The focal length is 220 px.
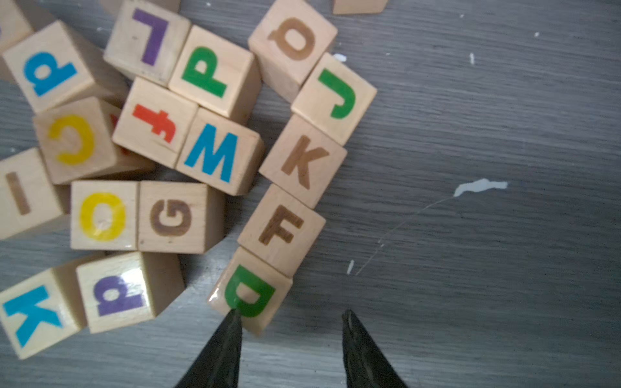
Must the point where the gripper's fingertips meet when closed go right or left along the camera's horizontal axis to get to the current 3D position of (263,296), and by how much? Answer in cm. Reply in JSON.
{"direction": "left", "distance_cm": 1.7}

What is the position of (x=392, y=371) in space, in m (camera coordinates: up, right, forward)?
(-0.047, 0.026, 0.062)

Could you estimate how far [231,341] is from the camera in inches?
3.06

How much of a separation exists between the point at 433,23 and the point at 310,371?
7.85 inches

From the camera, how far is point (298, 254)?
9.5cm

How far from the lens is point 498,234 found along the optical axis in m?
0.127

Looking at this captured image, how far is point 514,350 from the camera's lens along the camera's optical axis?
0.129 m

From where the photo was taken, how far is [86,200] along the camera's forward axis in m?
0.092

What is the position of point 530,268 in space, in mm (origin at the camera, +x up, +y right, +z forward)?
(-40, 135, 128)

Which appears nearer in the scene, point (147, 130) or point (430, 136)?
point (147, 130)

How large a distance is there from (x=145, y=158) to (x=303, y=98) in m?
0.085

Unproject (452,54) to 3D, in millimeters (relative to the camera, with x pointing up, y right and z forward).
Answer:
(75, 86, 124)

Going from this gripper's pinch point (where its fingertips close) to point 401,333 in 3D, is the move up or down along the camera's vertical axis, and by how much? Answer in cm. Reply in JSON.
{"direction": "down", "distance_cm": 2.5}

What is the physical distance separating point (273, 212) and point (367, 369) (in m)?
0.060

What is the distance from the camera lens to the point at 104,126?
0.092 meters

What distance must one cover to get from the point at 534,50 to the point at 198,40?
181mm

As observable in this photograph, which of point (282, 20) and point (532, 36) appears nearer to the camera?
point (282, 20)

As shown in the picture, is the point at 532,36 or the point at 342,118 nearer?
the point at 342,118

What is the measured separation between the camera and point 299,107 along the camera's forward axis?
0.092 metres

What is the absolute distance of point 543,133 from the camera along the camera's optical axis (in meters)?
0.126

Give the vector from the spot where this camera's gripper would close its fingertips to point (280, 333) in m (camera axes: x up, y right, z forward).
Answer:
(-0.023, -0.013, 0.030)

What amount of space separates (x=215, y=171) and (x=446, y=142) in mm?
125

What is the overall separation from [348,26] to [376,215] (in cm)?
10.0

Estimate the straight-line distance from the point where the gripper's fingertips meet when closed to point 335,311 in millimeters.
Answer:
38

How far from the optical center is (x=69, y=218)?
0.331ft
